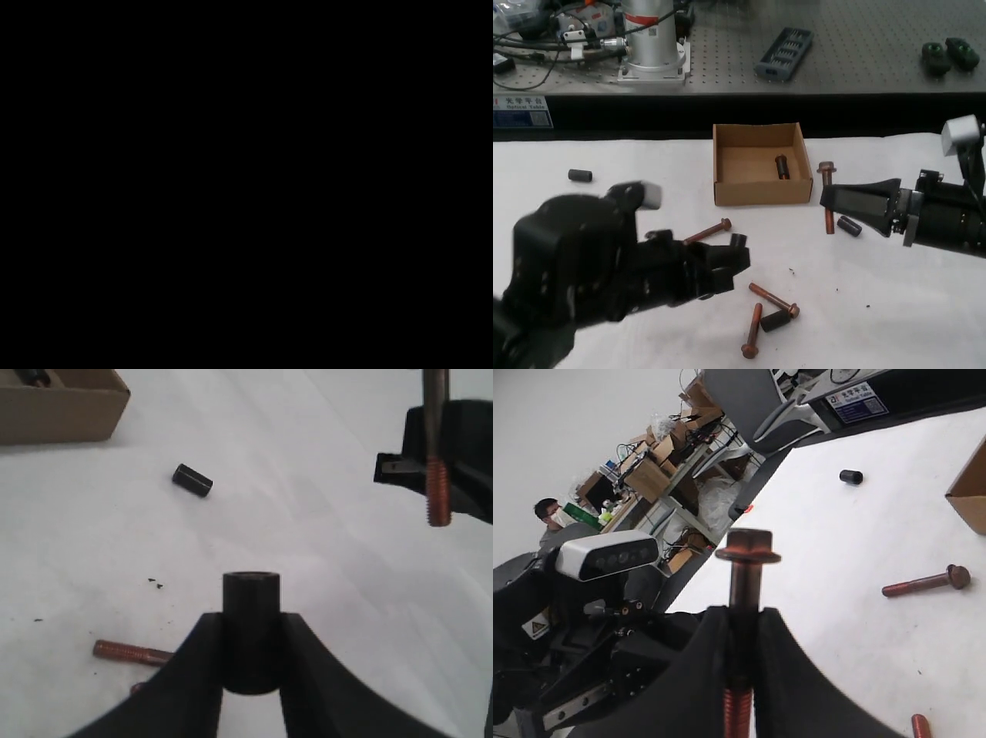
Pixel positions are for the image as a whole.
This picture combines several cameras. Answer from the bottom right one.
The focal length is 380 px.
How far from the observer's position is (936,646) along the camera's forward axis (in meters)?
0.27

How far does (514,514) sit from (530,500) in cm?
15.4

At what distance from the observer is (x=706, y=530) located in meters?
2.17

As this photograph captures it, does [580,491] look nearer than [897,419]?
No

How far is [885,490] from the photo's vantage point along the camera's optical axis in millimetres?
432

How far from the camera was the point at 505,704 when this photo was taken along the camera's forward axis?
21.6cm

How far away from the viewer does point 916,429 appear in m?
0.46

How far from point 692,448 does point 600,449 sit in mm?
1203

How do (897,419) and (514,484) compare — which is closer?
(897,419)

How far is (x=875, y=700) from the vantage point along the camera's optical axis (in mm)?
279

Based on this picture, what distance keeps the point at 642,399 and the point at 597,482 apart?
0.90 m

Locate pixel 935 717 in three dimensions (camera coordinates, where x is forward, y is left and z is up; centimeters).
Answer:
(24.1, -12.1, -11.5)

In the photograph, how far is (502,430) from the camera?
108.42 inches

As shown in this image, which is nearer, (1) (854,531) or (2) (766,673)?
(2) (766,673)

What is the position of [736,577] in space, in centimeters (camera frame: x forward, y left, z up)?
(10.5, 0.2, -1.2)

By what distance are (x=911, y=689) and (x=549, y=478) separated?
3121mm

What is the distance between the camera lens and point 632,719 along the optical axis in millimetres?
64
